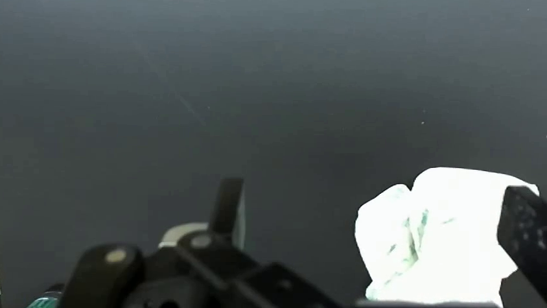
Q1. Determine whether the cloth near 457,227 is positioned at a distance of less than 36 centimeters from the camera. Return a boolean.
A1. False

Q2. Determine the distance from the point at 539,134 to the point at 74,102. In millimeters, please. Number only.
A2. 533

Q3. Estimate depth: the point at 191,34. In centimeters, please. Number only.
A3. 52.8

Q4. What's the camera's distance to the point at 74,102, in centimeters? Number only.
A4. 59.9

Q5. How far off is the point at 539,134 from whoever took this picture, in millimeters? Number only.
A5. 469

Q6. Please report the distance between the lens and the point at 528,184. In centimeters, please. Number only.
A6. 48.8

